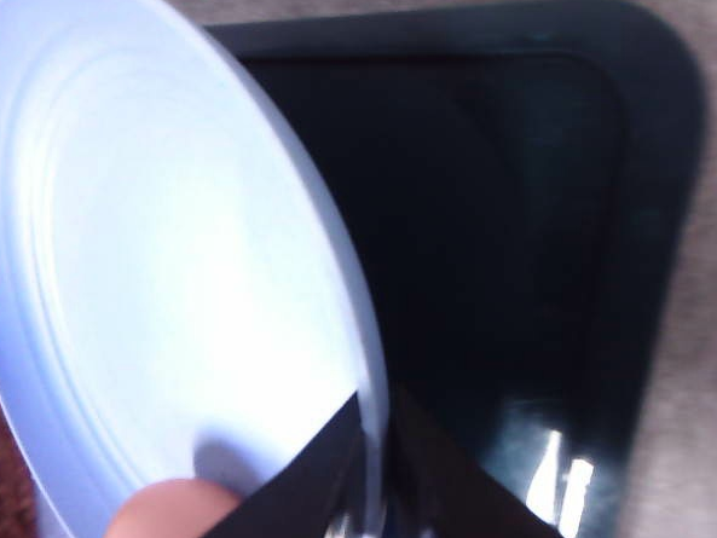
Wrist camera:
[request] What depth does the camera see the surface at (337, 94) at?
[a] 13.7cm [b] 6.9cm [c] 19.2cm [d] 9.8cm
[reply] [a]
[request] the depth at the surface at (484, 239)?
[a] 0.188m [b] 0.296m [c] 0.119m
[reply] [c]
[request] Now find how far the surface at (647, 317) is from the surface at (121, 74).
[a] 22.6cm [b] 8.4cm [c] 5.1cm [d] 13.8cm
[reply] [d]
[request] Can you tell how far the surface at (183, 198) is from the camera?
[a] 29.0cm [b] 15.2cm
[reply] [b]
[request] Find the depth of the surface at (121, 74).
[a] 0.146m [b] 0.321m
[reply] [a]
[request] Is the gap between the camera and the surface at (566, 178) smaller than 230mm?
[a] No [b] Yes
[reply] [b]
